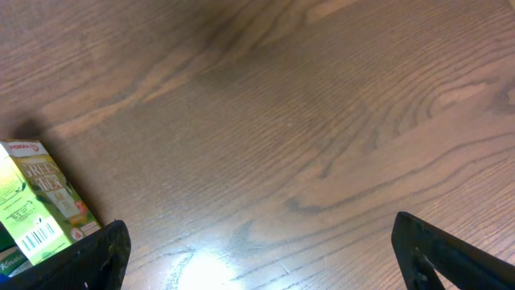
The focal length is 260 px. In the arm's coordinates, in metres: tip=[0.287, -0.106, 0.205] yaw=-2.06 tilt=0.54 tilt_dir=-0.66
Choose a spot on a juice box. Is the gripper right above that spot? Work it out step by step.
Juice box: pixel (47, 218)
Spot straight below the gripper: (237, 191)
Error right in the picture ~ -0.175 m
Error up in the picture ~ -0.020 m
Picture right, in the arm's axes = (cos(yaw), sin(yaw)) = (cos(-2.06), sin(-2.06)) = (-0.470, -0.883)
Picture up, in the arm's axes = (-sin(yaw), cos(yaw)) = (0.883, -0.470)
Move = error right * picture right + error up * picture up = -0.175 * (-0.470, -0.883) + (-0.020) * (0.883, -0.470) = (0.065, 0.164) m
New position = tip + move = (0.287, -0.106) + (0.065, 0.164) = (0.352, 0.058) m
Distance to move = sqrt(0.065**2 + 0.164**2) = 0.176 m
Lined up (within 0.02 m)? 0.176 >= 0.02, so no
